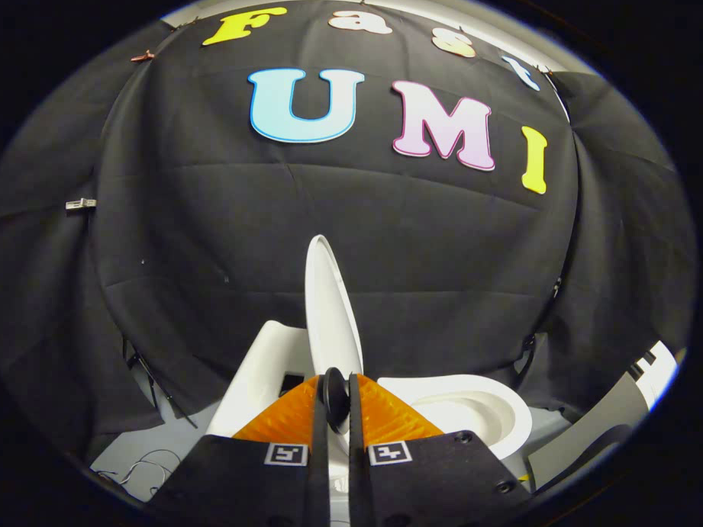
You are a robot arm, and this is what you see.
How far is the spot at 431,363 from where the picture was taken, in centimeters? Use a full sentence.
In this image, the depth of the spot at 431,363 is roughly 87.9 centimetres.
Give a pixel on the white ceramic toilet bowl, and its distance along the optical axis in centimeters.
478,415, 50.0 centimetres
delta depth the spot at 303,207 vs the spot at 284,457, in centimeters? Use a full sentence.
Relative to the camera, the spot at 303,207 is deeper than the spot at 284,457 by 57.3 centimetres.
